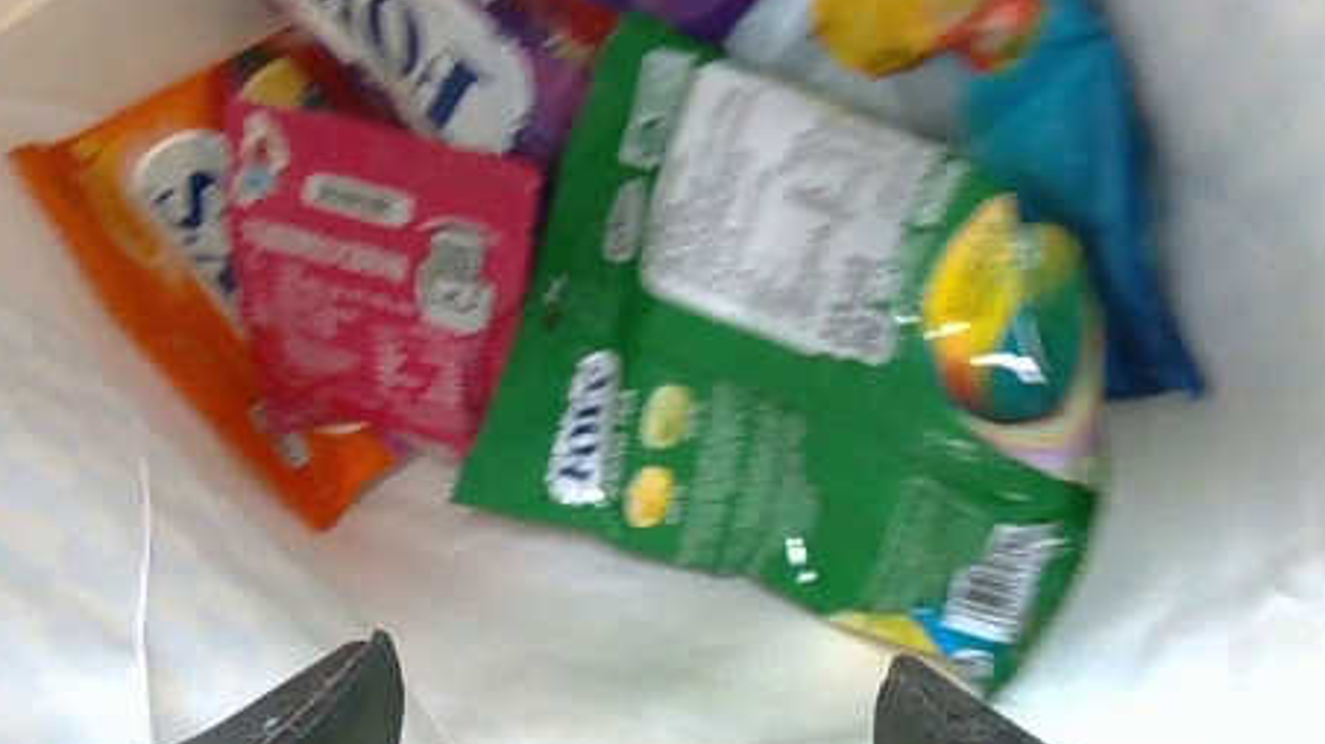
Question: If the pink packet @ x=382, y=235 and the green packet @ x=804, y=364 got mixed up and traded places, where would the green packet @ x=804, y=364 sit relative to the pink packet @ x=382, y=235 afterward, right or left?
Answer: left

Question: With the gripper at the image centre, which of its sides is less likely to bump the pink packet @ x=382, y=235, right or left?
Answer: right

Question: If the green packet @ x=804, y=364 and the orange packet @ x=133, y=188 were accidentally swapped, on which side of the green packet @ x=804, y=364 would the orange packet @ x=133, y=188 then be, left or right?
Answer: right

